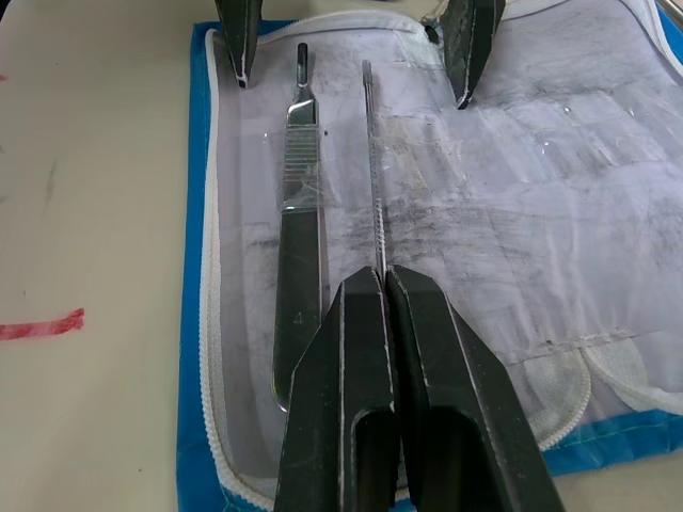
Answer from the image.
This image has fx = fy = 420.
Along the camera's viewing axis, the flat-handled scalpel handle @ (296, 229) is 0.11 m out.
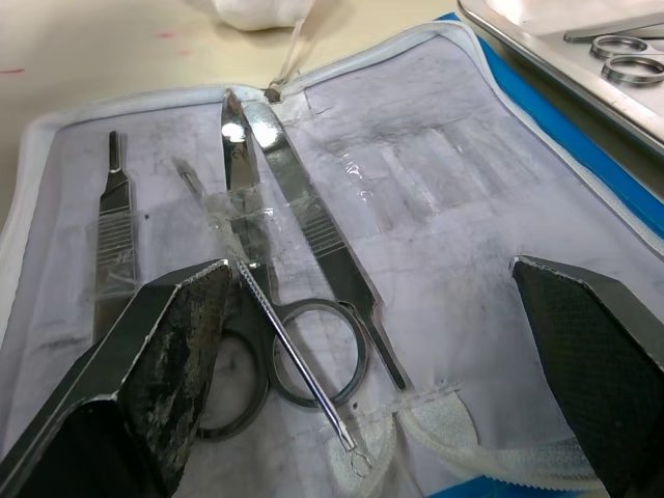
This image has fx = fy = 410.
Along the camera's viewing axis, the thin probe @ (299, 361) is 0.09 m out.
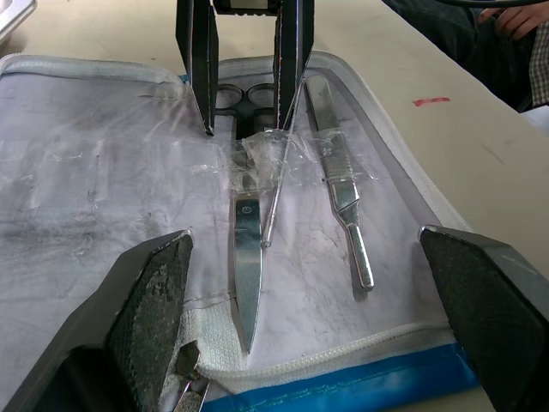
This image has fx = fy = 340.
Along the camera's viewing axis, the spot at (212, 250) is 0.10 m out.
